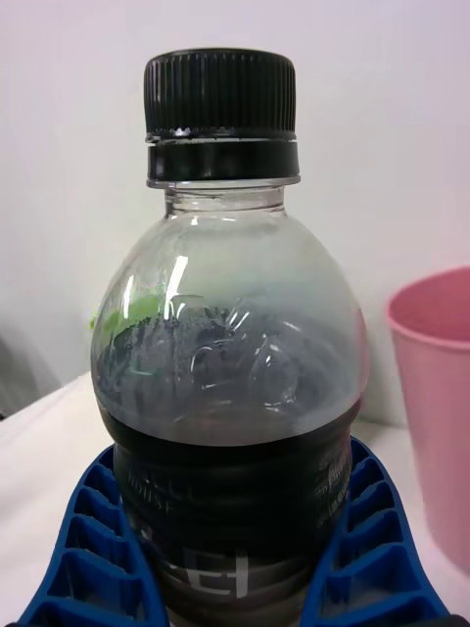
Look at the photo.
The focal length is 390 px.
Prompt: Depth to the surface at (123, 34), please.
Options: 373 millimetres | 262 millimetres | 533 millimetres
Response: 533 millimetres

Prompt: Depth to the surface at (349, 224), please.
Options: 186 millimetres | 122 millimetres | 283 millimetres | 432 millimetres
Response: 432 millimetres

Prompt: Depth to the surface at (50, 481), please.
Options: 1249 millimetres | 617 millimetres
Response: 617 millimetres

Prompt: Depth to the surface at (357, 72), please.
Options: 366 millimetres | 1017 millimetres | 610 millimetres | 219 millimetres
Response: 366 millimetres

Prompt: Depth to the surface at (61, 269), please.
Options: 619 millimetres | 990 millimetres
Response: 990 millimetres

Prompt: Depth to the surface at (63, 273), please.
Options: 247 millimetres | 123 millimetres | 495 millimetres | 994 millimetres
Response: 994 millimetres

